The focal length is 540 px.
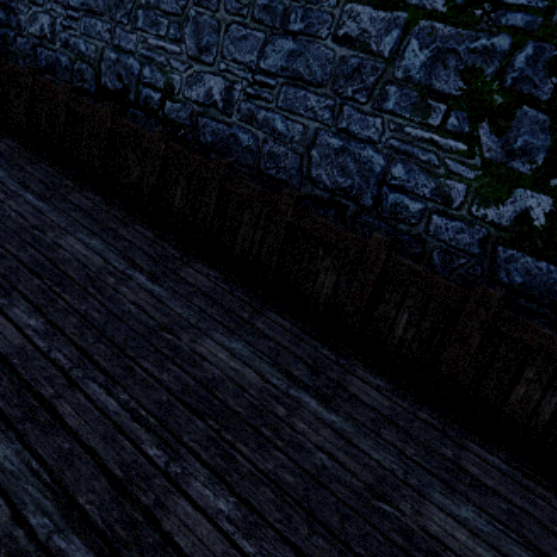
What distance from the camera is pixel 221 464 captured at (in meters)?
3.40

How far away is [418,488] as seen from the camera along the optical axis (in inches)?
148

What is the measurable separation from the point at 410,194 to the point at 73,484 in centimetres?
350

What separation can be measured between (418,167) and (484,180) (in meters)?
0.57

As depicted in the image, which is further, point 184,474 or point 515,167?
point 515,167

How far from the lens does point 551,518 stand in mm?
3890

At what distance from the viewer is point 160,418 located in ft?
11.7

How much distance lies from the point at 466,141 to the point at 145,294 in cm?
305

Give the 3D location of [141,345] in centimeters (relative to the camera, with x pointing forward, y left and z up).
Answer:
(419, 106, -50)

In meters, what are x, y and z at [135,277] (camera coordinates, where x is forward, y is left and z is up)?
(5.07, 1.36, 0.02)

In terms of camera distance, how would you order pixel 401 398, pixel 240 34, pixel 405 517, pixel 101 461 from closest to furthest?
pixel 101 461
pixel 405 517
pixel 401 398
pixel 240 34

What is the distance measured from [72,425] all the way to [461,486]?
258 centimetres

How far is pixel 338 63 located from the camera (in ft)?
16.4

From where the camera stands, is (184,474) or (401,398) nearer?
(184,474)

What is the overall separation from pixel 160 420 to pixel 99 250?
2366mm

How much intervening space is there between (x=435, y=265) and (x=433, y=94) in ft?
4.85

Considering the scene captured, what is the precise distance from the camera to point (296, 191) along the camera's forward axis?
5262mm

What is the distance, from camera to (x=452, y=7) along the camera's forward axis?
433 cm

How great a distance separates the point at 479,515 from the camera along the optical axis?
3.71 meters

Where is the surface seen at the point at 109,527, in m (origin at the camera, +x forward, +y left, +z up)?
(2.81, 0.85, -1.23)

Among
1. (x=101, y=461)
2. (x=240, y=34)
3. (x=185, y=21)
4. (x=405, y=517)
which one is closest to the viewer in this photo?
(x=101, y=461)

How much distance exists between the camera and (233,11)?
554cm

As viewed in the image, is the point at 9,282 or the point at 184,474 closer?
the point at 184,474
